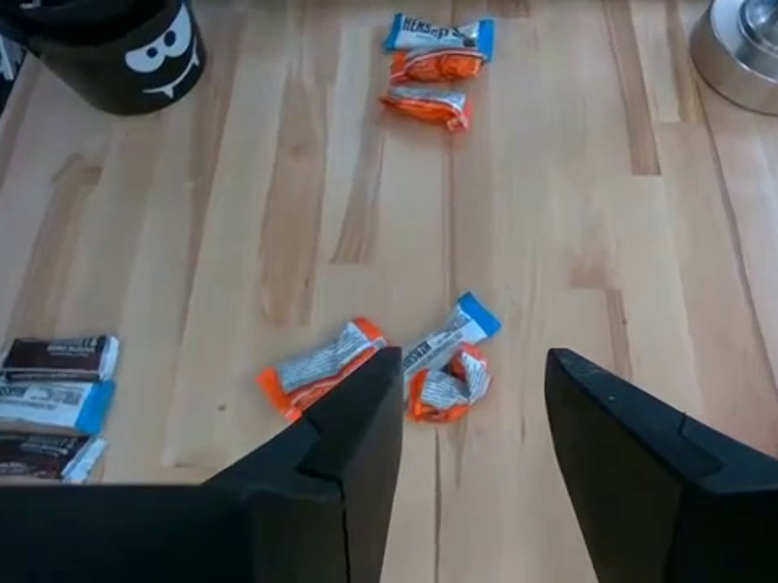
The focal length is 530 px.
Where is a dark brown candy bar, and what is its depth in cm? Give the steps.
Position in the image: (68, 358)
Opposite edges: (0, 358), (115, 358)
Apparent size = 115 − 0 = 115 px
True size ≈ 7.6 cm
Depth = focal length × true size / apparent size = 530 × 7.6 / 115 = 35.0 cm
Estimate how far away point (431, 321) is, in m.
0.36
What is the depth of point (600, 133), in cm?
42.6
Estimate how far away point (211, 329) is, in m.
0.36
